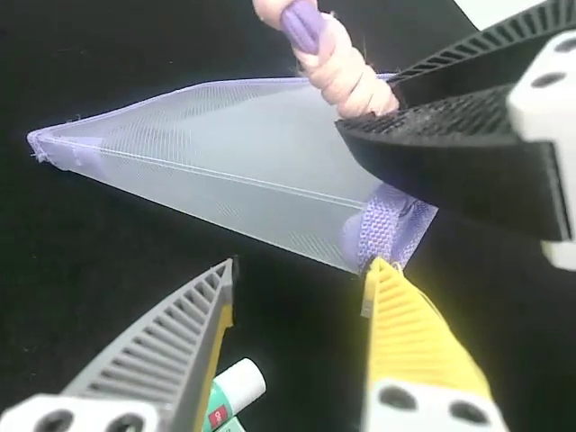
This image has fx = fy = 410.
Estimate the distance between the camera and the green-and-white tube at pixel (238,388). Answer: ~8.2 inches.
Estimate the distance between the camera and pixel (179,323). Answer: ~3.9 inches.
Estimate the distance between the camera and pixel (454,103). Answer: ~3.6 inches.
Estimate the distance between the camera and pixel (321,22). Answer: ~4.6 inches.
